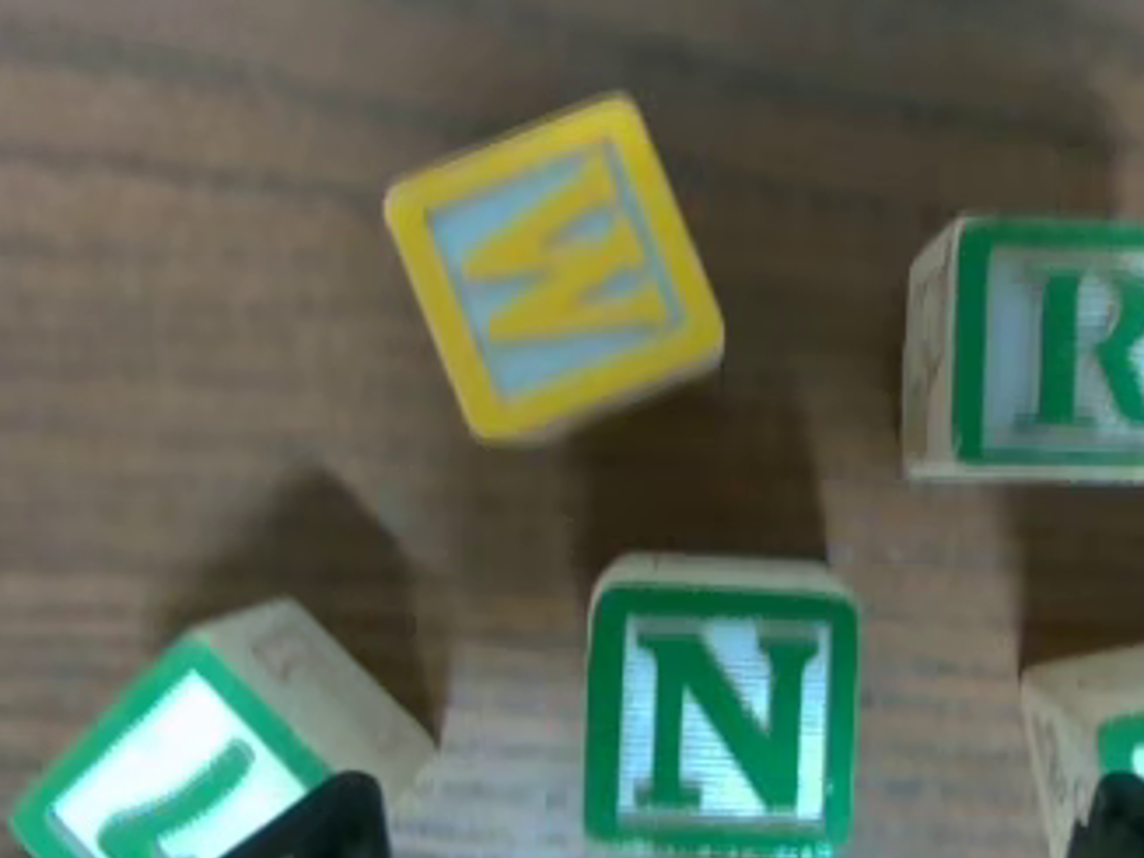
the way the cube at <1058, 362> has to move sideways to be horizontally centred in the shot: left.
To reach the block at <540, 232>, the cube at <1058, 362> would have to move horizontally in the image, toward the left.
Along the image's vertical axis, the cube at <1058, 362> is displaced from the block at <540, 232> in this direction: down.
